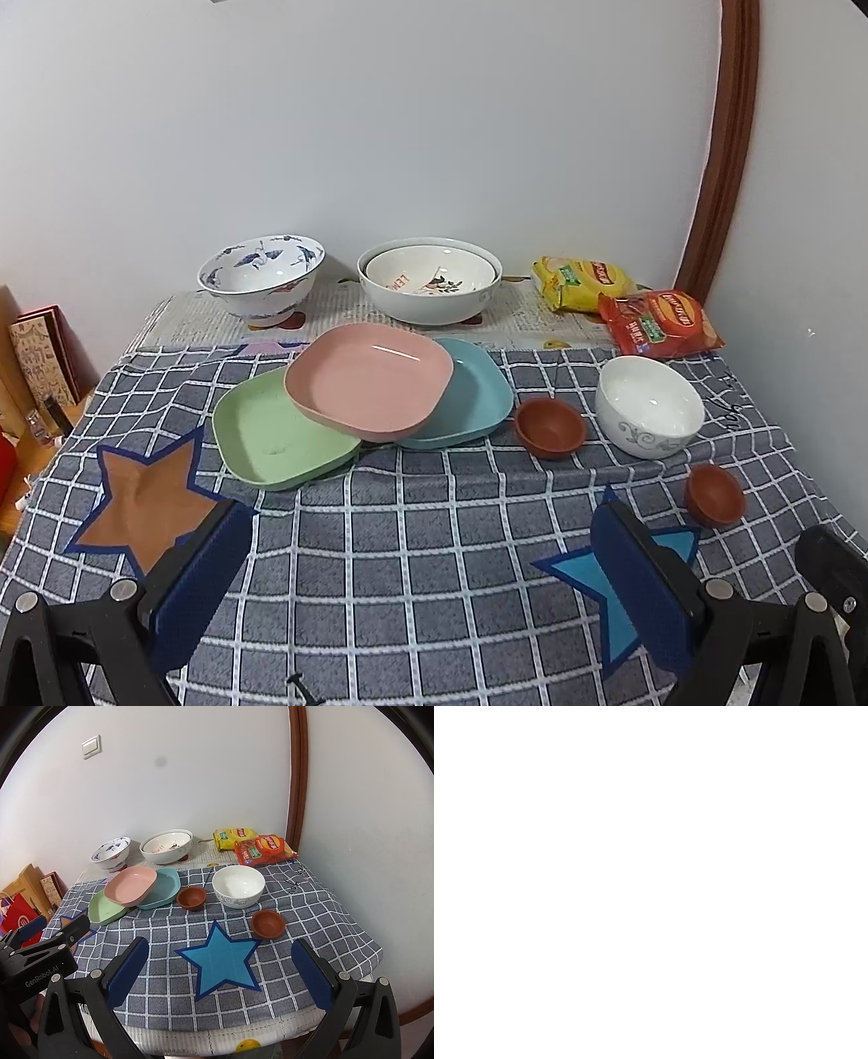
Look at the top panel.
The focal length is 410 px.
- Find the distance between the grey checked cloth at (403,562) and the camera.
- Roughly 0.280 m from the viewpoint.
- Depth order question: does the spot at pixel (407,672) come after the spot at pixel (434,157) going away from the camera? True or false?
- false
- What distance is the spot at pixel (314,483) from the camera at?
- Roughly 0.324 m.
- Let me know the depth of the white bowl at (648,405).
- That's 0.402 m.
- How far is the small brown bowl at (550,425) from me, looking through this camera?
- That's 0.388 m.
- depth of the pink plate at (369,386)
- 0.388 m or so.
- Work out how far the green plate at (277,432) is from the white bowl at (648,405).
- ~0.393 m
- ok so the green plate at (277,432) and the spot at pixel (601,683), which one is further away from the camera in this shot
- the green plate at (277,432)
